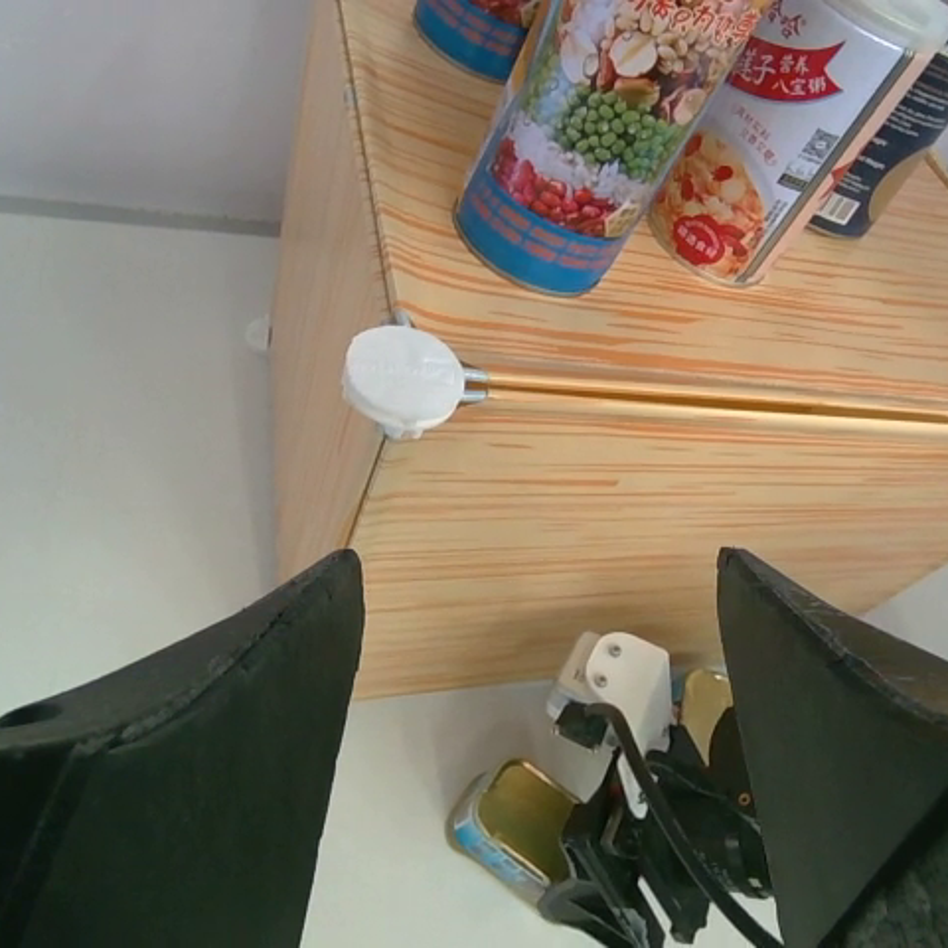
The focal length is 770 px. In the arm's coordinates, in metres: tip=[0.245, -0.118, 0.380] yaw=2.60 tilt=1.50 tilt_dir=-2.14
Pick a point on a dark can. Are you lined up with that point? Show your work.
Dark can: at (478, 34)
Going straight down, the gripper lands at: (311, 867)
Offset right in the image ≈ -0.014 m (measured in the arm's xy plane; from this camera angle, the point appears right of the landing spot)
Offset up in the image ≈ 0.294 m
Image right, in the arm's axes = (cos(yaw), sin(yaw)) = (cos(2.60), sin(2.60)) = (-0.857, 0.516)
Image up, in the arm's axes = (-sin(yaw), cos(yaw)) = (-0.516, -0.857)
Move = offset right × image right + offset up × image up = -0.014 × (-0.857, 0.516) + 0.294 × (-0.516, -0.857) = (-0.140, -0.259) m
New position = tip + move = (0.245, -0.118) + (-0.140, -0.259) = (0.105, -0.377) m
Length of the move = √((-0.140)² + (-0.259)²) = 0.294 m
Lined up (within 0.02 m)? 0.294 ≥ 0.02, so no
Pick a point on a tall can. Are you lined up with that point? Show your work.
Tall can: at (597, 117)
Going straight down, the gripper lands at: (311, 867)
Offset right in the image ≈ 0.015 m
Offset up in the image ≈ 0.154 m
Image right, in the arm's axes = (cos(yaw), sin(yaw)) = (cos(2.60), sin(2.60)) = (-0.857, 0.516)
Image up, in the arm's axes = (-sin(yaw), cos(yaw)) = (-0.516, -0.857)
Move = offset right × image right + offset up × image up = 0.015 × (-0.857, 0.516) + 0.154 × (-0.516, -0.857) = (-0.092, -0.124) m
New position = tip + move = (0.245, -0.118) + (-0.092, -0.124) = (0.153, -0.242) m
Length of the move = √((-0.092)² + (-0.124)²) = 0.154 m
Lined up (within 0.02 m)? 0.154 ≥ 0.02, so no
